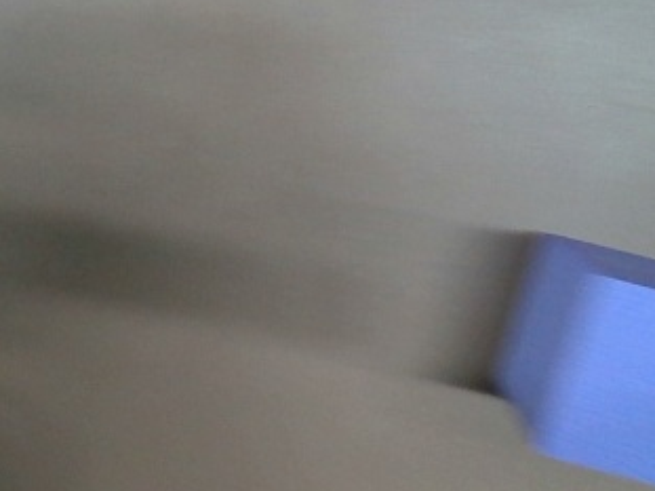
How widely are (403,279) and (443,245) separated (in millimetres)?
19

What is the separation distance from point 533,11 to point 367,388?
14.9 centimetres

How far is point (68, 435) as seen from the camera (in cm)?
32.6

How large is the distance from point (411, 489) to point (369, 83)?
0.159m

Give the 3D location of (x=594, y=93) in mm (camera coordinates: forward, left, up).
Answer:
(296, -91, 53)

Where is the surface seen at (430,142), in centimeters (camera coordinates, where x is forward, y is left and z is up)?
(29.9, -3.6, 3.7)

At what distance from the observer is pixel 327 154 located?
0.985ft

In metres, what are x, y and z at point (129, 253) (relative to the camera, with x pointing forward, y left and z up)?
(0.308, 0.077, -0.003)

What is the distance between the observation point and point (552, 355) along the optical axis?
27.6cm

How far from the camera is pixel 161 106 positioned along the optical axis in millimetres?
296

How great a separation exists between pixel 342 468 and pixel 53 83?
0.615 ft

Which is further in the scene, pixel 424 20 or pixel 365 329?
pixel 365 329

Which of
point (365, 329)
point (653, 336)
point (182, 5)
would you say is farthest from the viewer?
point (365, 329)

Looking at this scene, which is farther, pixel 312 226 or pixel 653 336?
pixel 312 226

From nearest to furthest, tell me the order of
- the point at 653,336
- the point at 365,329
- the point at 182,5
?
the point at 653,336 < the point at 182,5 < the point at 365,329

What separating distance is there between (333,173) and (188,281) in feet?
0.226

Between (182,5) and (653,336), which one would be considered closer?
(653,336)

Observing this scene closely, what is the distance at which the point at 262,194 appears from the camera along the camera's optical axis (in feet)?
0.996

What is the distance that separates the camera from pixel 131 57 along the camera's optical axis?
0.292 metres

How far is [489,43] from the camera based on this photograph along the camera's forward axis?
0.292 m

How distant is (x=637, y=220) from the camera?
12.06 inches

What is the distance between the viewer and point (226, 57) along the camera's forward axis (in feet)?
0.958

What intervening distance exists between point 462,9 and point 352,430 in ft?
0.533
